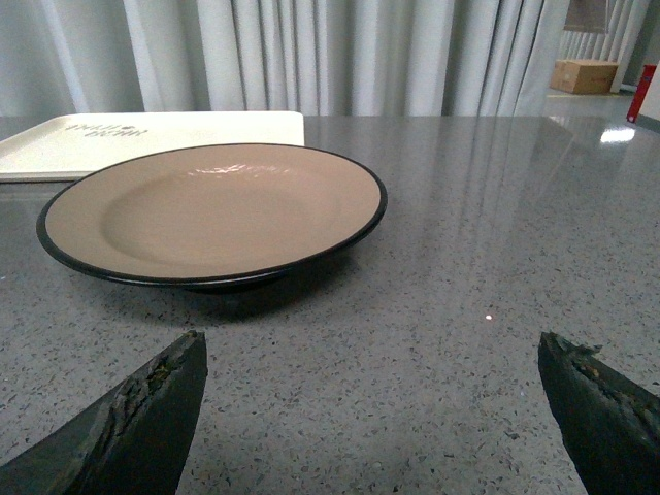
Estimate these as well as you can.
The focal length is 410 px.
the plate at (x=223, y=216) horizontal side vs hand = left
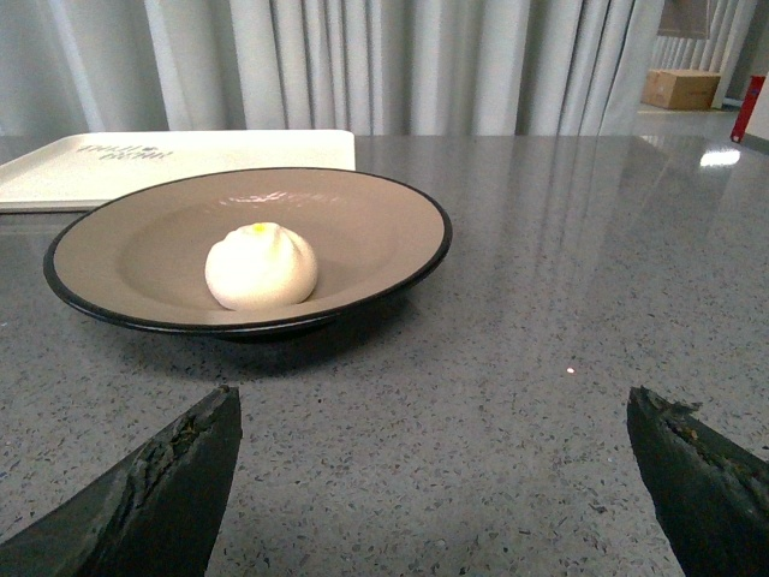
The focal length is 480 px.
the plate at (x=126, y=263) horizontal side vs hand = left
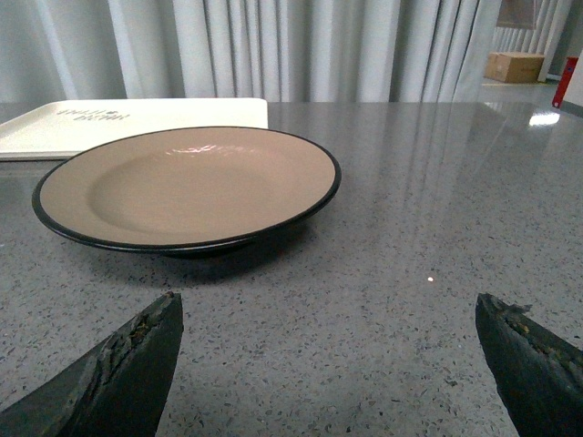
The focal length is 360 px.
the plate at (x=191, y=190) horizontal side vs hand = left
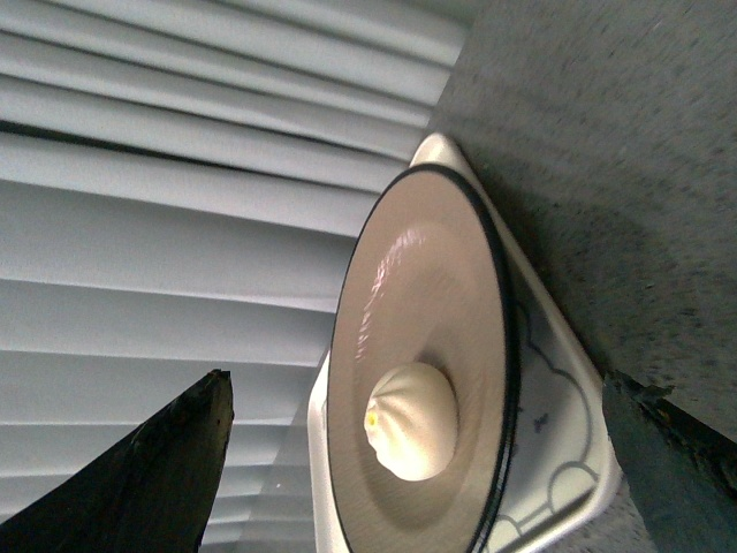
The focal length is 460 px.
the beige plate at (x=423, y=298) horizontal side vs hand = right
